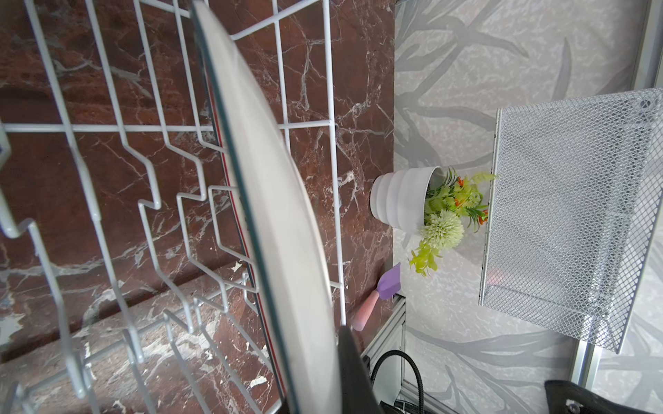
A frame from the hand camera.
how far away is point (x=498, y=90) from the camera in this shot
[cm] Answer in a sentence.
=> The camera is separated from point (x=498, y=90) by 45.9 cm.
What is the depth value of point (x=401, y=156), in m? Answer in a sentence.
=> Point (x=401, y=156) lies at roughly 0.608 m from the camera.
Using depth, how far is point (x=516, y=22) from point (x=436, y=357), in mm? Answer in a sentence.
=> The distance from point (x=516, y=22) to point (x=436, y=357) is 764 mm.
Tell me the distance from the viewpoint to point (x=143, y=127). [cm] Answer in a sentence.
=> The estimated depth of point (x=143, y=127) from the camera is 18.5 cm.
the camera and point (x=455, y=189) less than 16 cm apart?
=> no
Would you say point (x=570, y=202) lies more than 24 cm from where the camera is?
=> yes
